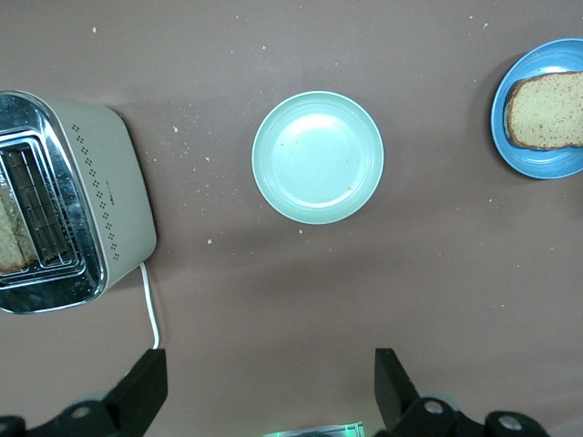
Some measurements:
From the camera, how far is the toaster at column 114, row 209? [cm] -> 44.7 centimetres
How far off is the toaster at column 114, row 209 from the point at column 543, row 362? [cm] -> 75.7 centimetres
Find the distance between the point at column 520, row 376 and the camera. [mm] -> 642 millimetres
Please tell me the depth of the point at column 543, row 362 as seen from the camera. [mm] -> 635 millimetres
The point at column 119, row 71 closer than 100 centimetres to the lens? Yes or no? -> Yes
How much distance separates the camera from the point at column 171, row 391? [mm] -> 651 millimetres
